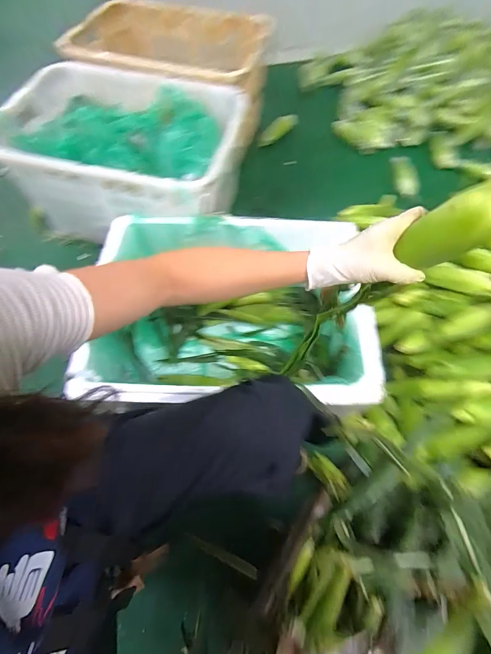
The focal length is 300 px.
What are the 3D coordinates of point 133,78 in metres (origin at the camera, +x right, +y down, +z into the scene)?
(-0.340, -0.754, 0.911)

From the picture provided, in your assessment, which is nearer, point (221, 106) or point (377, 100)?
point (221, 106)

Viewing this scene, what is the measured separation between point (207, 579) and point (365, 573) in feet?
1.782

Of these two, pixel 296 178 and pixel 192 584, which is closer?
pixel 192 584

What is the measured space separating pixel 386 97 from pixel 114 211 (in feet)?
4.386

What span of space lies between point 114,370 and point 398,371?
0.728 metres

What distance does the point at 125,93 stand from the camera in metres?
0.939

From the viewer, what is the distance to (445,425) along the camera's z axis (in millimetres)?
744

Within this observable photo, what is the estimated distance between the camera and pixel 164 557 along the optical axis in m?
0.698

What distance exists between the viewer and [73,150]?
906 millimetres

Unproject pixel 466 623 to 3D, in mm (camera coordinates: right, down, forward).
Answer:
(231, 309, 314)

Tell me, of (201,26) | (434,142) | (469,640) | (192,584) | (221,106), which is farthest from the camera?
(434,142)

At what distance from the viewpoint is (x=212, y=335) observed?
0.912m

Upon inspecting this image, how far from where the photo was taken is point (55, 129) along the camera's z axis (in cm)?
88.4

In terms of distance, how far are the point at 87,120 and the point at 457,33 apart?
1.677 m

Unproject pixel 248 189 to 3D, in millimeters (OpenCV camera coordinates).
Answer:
(10, -546, 1196)

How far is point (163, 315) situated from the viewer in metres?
0.925

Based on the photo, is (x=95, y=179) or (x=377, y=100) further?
(x=377, y=100)

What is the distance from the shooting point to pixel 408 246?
34.9 cm

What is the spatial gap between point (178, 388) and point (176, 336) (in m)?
0.373

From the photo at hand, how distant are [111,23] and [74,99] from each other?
472 millimetres

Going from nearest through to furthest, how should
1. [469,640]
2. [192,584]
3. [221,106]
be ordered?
1. [469,640]
2. [192,584]
3. [221,106]

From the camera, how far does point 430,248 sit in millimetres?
338
